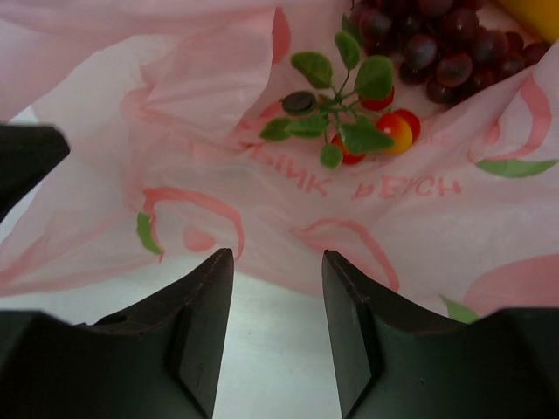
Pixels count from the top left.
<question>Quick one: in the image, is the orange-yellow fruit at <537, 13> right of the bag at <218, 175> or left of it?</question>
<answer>Right</answer>
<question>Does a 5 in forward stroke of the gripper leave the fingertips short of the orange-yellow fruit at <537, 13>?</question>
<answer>Yes</answer>
